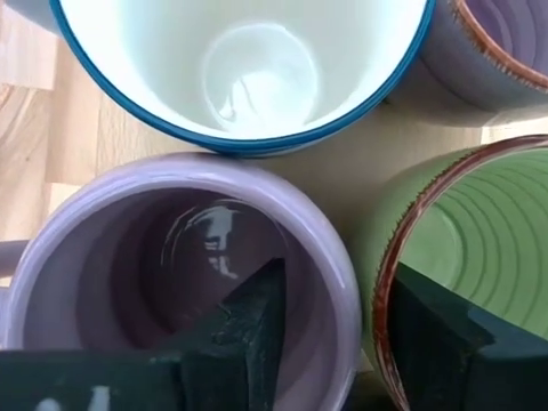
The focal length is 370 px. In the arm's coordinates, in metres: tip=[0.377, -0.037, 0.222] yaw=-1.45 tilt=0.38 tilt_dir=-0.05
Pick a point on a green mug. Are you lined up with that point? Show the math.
Green mug: at (525, 217)
Going straight down, the gripper lands at: (336, 272)
Gap right in the picture ~ 0.077 m
Gap up in the picture ~ 0.016 m
Picture right, in the arm's axes = (cos(yaw), sin(yaw)) = (cos(-1.45), sin(-1.45)) = (0.121, -0.993)
Picture up, in the arm's axes = (-sin(yaw), cos(yaw)) = (0.993, 0.121)
Move = gap right * picture right + gap up * picture up = 0.077 * (0.121, -0.993) + 0.016 * (0.993, 0.121) = (0.025, -0.075) m
Goal = tip + move = (0.377, -0.037) + (0.025, -0.075) = (0.402, -0.112) m
Length of the move = sqrt(0.025**2 + (-0.075)**2) = 0.079 m
Lined up (within 0.02 m)? 0.079 >= 0.02, so no
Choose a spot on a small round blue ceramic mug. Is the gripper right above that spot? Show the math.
Small round blue ceramic mug: at (249, 75)
Going straight down, the gripper lands at: (336, 272)
Gap right in the picture ~ -0.030 m
Gap up in the picture ~ 0.085 m
Picture right, in the arm's axes = (cos(yaw), sin(yaw)) = (cos(-1.45), sin(-1.45)) = (0.121, -0.993)
Picture up, in the arm's axes = (-sin(yaw), cos(yaw)) = (0.993, 0.121)
Move = gap right * picture right + gap up * picture up = -0.030 * (0.121, -0.993) + 0.085 * (0.993, 0.121) = (0.081, 0.040) m
Goal = tip + move = (0.377, -0.037) + (0.081, 0.040) = (0.458, 0.003) m
Length of the move = sqrt(0.081**2 + 0.040**2) = 0.090 m
Lined up (within 0.02 m)? 0.090 >= 0.02, so no
